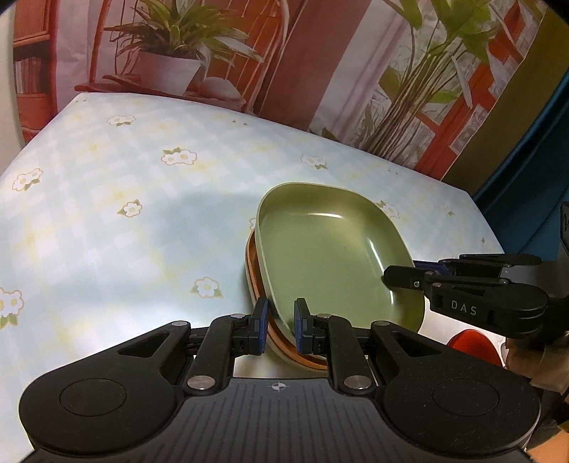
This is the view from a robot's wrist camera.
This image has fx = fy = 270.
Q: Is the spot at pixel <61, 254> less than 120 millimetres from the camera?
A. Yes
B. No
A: B
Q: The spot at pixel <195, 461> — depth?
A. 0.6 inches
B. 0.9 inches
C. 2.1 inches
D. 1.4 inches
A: D
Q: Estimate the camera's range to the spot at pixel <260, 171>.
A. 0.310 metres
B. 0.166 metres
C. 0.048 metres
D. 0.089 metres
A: A
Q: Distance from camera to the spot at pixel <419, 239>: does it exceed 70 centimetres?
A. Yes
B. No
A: B
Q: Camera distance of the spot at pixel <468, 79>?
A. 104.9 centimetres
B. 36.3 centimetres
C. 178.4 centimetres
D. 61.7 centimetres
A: B
